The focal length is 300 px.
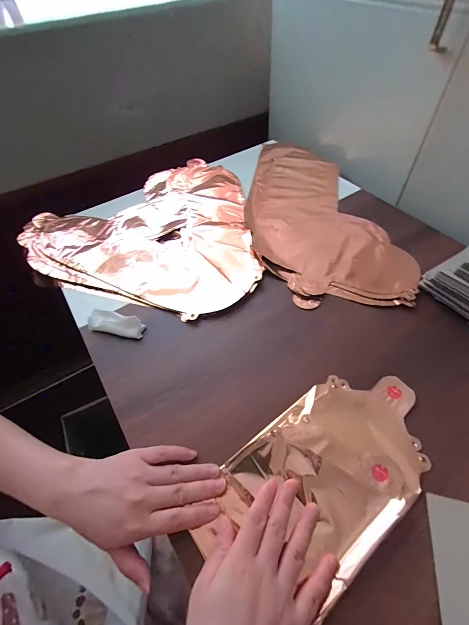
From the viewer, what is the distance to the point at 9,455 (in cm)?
29.9

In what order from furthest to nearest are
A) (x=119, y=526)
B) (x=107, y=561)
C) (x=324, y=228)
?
1. (x=324, y=228)
2. (x=107, y=561)
3. (x=119, y=526)

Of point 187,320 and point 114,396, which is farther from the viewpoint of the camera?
point 187,320

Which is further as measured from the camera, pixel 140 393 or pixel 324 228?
pixel 324 228

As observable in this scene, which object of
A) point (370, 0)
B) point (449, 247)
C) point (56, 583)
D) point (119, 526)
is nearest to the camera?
point (119, 526)

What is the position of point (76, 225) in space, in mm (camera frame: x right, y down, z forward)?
(-287, -158, 541)

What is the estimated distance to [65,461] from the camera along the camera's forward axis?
0.983ft

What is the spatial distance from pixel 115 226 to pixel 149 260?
11.4 centimetres

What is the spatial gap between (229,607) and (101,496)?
138 mm

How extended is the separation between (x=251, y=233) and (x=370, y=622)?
48.6 centimetres

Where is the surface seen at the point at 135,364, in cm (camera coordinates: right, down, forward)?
(-12.9, 6.8, 39.0)

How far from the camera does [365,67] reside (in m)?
0.854

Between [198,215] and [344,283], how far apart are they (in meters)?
0.292

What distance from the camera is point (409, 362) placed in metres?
0.367

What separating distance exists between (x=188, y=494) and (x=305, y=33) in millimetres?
1006

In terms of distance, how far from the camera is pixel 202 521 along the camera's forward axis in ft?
0.899

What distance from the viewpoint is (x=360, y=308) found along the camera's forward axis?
1.367 ft

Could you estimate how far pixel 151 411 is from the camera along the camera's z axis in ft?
1.139

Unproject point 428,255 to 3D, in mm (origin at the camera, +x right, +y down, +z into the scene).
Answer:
(299, -87, 459)

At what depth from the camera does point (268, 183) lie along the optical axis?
63.9cm

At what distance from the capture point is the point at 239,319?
1.362 ft

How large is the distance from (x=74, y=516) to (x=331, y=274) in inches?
16.70

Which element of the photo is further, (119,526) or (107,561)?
(107,561)
